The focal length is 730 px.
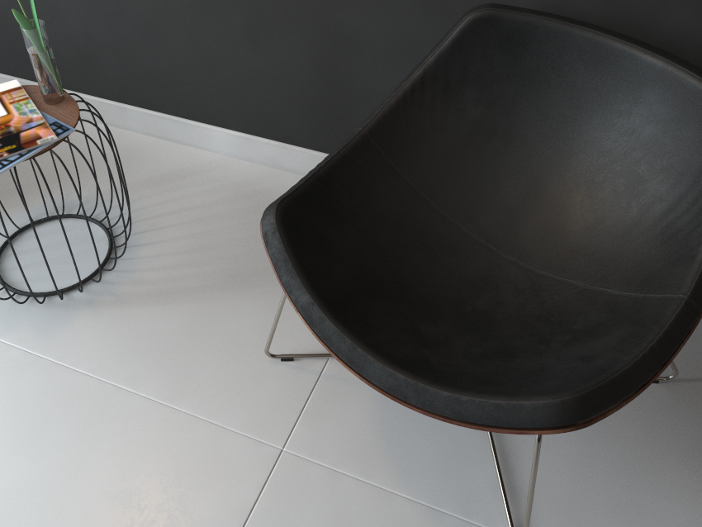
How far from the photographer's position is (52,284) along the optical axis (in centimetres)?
188

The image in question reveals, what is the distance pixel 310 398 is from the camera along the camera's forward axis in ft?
5.44

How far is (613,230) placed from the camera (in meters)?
1.47

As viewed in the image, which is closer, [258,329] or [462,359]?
[462,359]

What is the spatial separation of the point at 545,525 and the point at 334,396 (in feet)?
1.64

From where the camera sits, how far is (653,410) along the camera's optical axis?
165 centimetres

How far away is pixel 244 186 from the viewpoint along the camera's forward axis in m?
2.17

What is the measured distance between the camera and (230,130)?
86.5 inches

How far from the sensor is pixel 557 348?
1.34 meters

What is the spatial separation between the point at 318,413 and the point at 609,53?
972 mm

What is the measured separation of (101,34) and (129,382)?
1.09m

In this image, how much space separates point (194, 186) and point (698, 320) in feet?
4.67

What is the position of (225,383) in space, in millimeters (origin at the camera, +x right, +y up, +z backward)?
(-287, -272, -1681)

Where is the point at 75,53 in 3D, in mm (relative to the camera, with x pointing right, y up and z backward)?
(-868, 660, -2222)

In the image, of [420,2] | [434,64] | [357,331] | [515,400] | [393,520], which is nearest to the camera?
[515,400]

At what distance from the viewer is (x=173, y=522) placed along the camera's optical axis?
57.3 inches

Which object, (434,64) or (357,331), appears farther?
(434,64)

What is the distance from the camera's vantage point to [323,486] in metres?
1.51

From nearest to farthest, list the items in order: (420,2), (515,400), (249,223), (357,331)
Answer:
(515,400)
(357,331)
(420,2)
(249,223)

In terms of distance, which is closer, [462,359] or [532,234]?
[462,359]

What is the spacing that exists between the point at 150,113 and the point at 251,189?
0.44 meters

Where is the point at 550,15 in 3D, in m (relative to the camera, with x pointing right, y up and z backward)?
(0.42, 0.52, -1.50)

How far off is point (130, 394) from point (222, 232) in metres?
0.55
